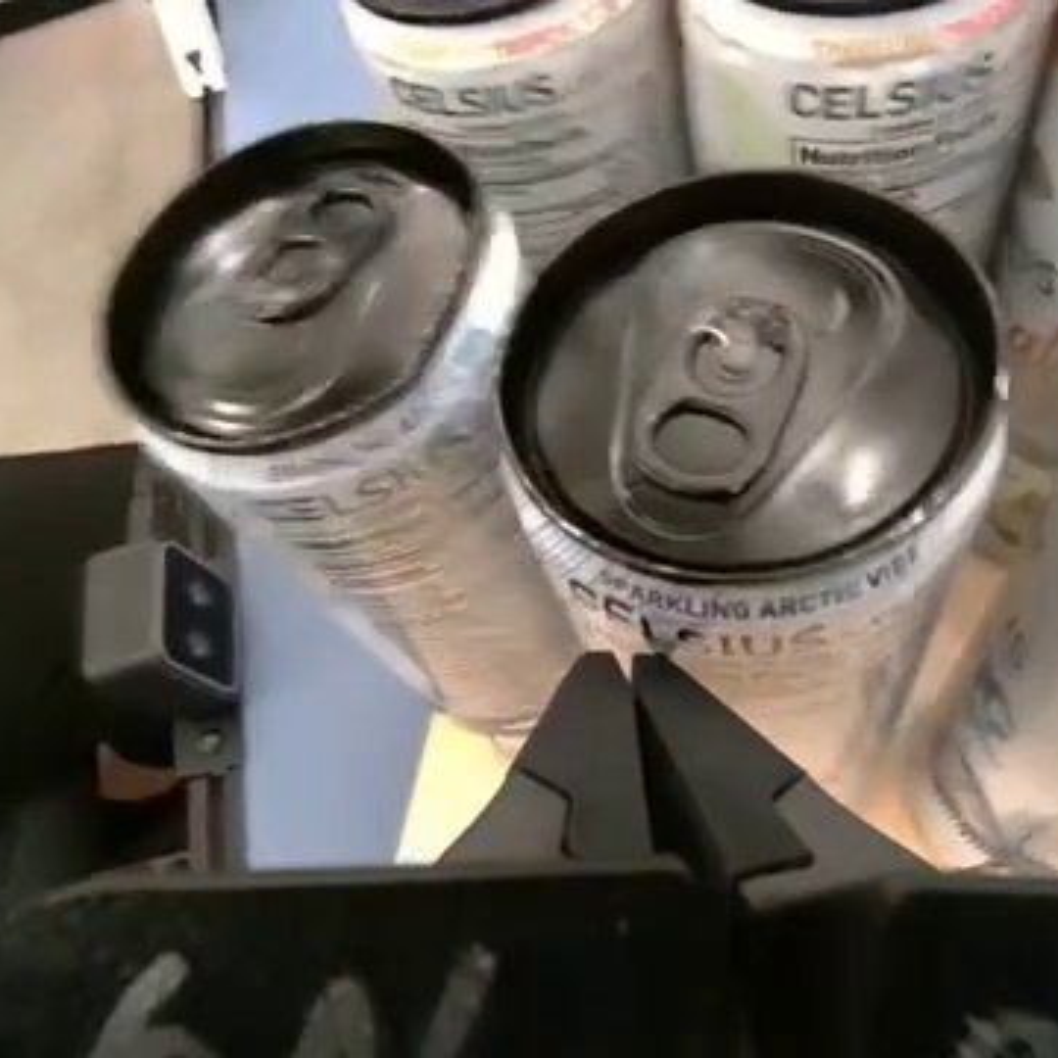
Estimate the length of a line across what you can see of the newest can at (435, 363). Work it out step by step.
Physical span: about 4.6 cm
Edge pixels: (282, 541), (519, 268)
Span in the image = sqrt((519 - 282)^2 + (541 - 268)^2) = 362 px
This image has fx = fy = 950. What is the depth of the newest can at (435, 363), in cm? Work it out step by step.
Depth = focal length * physical span / span in the image = 950 * 4.6 / 362 = 12.1 cm
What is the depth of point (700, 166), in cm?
16.2
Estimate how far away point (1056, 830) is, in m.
0.157
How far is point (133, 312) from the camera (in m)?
0.121
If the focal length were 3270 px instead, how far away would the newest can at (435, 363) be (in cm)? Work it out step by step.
Depth = focal length * physical span / span in the image = 3270 * 4.6 / 362 = 41.6 cm
